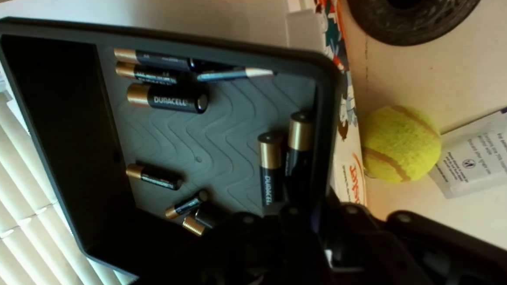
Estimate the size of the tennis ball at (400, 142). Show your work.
Physical span ≈ 5.8 cm
Edges: (398, 106), (404, 181)
Apparent span = √((404 − 398)² + (181 − 106)²) = 75 px
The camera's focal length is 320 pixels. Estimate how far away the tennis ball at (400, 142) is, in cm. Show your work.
Depth = focal length × physical span / apparent span = 320 × 5.8 / 75 = 24.7 cm
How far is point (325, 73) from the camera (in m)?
0.102
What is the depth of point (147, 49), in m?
0.126
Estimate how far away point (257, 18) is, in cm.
16.7
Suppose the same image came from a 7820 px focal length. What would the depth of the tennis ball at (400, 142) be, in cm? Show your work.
Depth = focal length × physical span / apparent span = 7820 × 5.8 / 75 = 604.7 cm
